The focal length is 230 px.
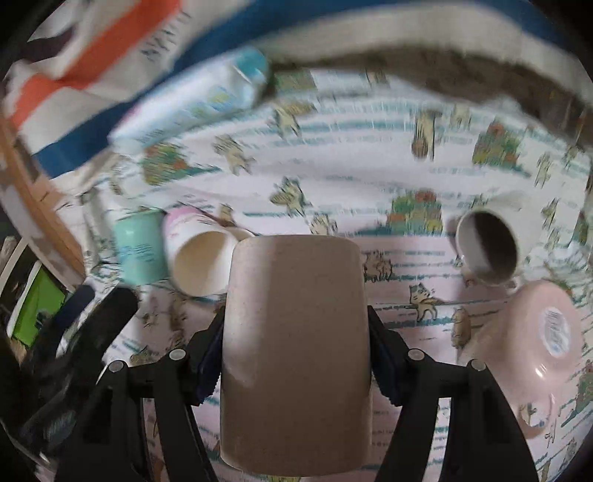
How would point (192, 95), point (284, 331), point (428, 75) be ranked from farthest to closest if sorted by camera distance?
point (428, 75)
point (192, 95)
point (284, 331)

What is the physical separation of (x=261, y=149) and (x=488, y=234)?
0.276 m

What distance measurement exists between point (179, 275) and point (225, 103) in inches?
6.92

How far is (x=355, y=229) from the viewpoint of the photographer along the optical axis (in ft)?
0.877

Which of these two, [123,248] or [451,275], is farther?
[123,248]

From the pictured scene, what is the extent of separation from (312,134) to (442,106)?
0.134 m

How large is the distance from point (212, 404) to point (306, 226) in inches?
8.82

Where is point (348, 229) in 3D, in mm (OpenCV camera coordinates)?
(62, -25, 269)

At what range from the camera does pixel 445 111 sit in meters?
0.151

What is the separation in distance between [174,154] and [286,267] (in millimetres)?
220

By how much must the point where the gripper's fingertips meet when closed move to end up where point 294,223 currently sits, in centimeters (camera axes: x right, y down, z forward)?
(-0.4, -6.9, 15.1)

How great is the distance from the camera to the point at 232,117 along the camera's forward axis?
190 millimetres

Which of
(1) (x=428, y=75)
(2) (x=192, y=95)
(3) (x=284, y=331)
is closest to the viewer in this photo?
(3) (x=284, y=331)

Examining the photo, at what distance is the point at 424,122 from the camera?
0.541 ft

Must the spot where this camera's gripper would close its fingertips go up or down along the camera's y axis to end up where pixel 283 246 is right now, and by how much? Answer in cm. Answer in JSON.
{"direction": "up", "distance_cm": 3.8}

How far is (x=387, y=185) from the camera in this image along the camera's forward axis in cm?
22.6

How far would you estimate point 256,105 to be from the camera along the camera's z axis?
0.626 ft

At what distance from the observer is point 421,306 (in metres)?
0.187

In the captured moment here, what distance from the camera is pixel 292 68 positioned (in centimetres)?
23.9

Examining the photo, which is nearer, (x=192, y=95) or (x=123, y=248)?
(x=192, y=95)

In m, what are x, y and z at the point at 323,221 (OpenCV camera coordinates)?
(0.032, -0.035, 0.274)

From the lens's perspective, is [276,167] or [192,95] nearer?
[192,95]

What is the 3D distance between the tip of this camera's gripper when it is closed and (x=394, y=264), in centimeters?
14.5

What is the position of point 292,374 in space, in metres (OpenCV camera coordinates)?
(-0.002, 0.046, 0.076)

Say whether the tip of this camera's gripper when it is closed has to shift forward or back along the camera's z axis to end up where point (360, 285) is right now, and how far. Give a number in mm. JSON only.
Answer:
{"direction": "back", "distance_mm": 30}

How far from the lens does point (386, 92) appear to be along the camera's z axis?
7.07 inches

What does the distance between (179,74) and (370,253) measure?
1.120 ft
